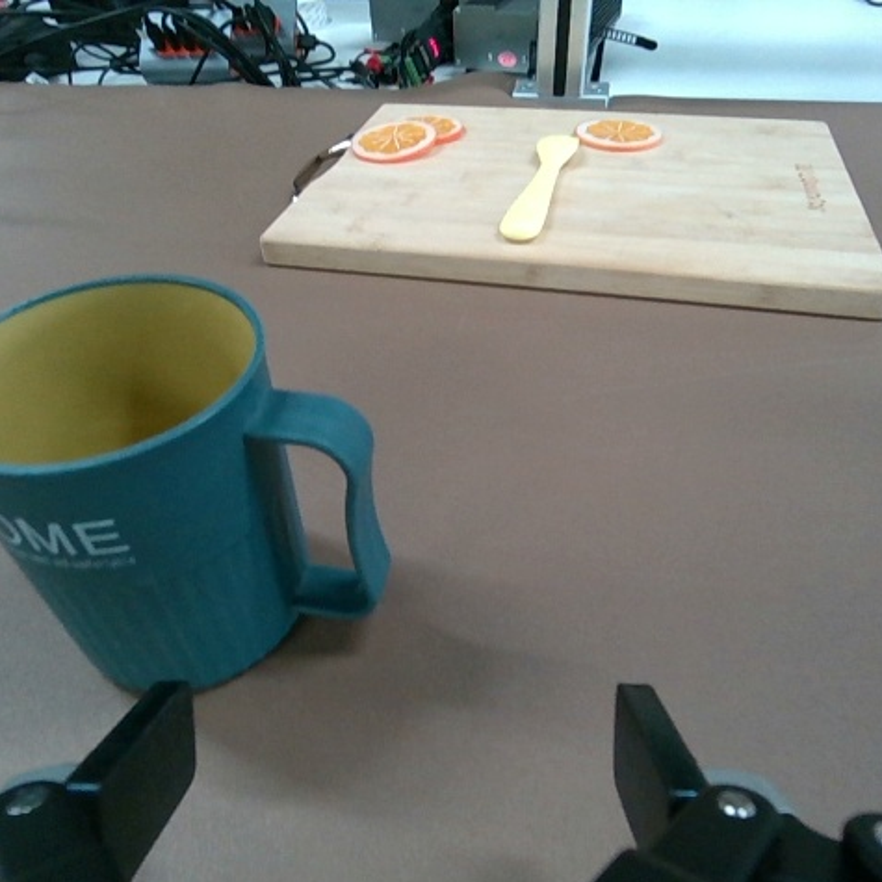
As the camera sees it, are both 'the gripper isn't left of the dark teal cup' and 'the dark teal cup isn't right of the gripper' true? yes
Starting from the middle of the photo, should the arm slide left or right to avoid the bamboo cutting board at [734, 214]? left
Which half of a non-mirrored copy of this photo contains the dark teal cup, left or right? left
